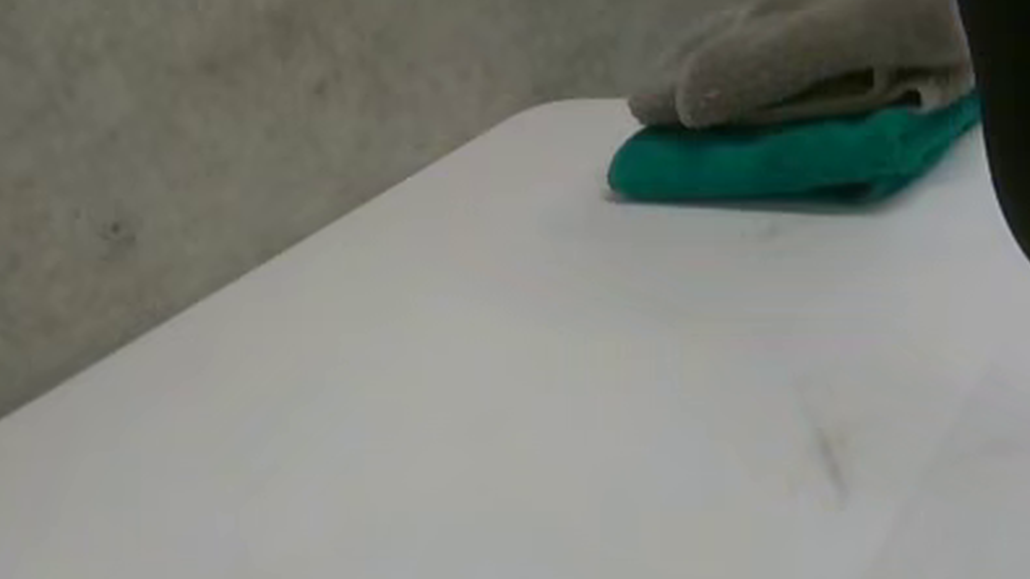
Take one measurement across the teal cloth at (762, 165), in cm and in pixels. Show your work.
Real size: about 21.6 cm
Endpoints: (608, 181), (951, 147)
Apparent size = sqrt((951 - 608)^2 + (181 - 147)^2) = 345 px
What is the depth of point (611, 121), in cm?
88.9
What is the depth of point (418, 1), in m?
0.908
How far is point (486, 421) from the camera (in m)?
0.492
